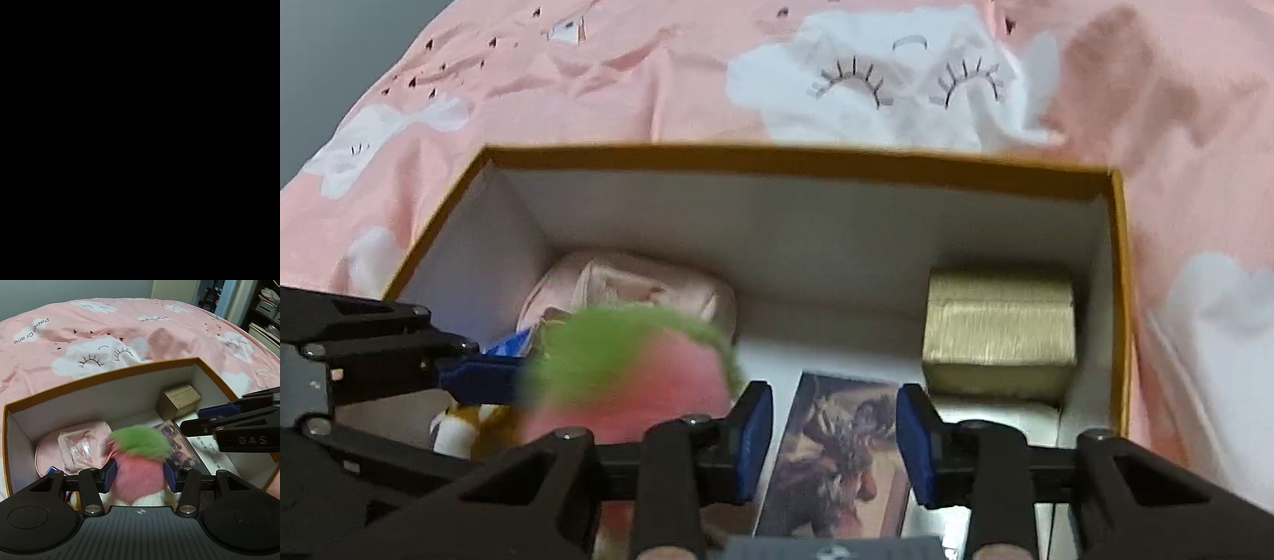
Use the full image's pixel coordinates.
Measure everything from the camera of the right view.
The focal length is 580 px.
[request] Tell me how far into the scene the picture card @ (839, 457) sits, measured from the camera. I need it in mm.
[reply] approximately 227 mm
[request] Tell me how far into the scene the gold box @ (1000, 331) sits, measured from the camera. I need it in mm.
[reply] approximately 210 mm
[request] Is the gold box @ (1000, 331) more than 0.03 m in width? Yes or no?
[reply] yes
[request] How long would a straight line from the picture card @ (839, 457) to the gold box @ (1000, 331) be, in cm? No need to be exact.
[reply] approximately 8 cm
